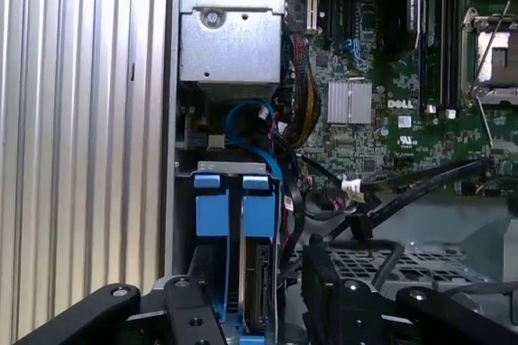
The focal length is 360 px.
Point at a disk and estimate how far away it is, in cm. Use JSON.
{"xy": [257, 286], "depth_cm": 23.5}
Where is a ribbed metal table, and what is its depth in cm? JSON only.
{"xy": [49, 147], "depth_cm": 38.7}
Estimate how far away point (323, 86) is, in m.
0.36
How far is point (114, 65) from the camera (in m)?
0.39
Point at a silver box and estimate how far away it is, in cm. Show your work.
Location: (232, 20)
Edge pixels: (181, 14), (282, 15)
Apparent span = √((282 - 181)² + (15 - 14)²) = 101 px
Physical span ≈ 6.3 cm
Distance from the camera = focal length × physical span / apparent span = 360 × 6.3 / 101 = 22.5 cm
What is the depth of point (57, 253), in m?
0.38
